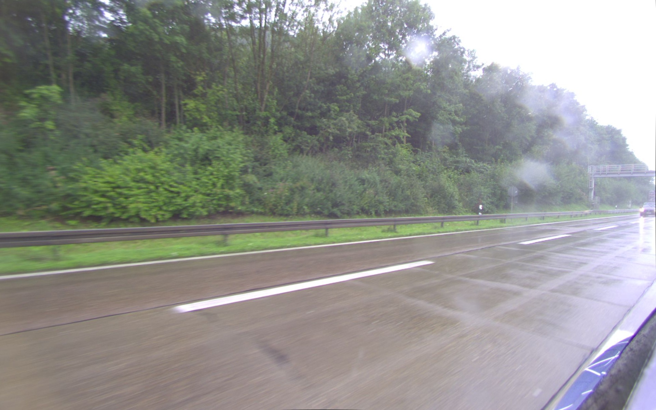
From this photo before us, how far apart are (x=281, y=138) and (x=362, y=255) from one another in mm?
16560

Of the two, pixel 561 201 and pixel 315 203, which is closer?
pixel 315 203

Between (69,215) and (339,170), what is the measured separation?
46.1ft

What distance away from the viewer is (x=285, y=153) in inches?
939

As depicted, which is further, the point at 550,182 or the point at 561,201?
the point at 561,201

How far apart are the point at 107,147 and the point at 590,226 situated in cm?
2680

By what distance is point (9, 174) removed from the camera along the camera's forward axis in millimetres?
10734

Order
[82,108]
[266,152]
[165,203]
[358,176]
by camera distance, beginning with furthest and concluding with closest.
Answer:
[358,176]
[266,152]
[82,108]
[165,203]

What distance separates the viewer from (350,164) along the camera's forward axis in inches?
1002

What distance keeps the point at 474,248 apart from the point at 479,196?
815 inches

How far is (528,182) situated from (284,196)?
28829mm

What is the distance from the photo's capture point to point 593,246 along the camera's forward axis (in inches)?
456

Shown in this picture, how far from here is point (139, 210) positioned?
12703mm

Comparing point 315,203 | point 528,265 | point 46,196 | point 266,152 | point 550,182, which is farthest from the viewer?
point 550,182

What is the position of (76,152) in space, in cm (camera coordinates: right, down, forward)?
(-916, -173, 1256)

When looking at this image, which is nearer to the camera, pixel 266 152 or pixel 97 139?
pixel 97 139

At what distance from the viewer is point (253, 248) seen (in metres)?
10.2

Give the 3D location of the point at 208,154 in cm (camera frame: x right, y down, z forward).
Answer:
(-537, -210, 1588)

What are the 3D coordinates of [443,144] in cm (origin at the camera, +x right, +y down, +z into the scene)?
(1394, -637, 3949)

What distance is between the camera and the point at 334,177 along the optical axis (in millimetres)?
19896

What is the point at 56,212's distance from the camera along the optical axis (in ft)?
37.6

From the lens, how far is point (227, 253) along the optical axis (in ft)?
30.8

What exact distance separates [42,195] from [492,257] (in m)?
14.1
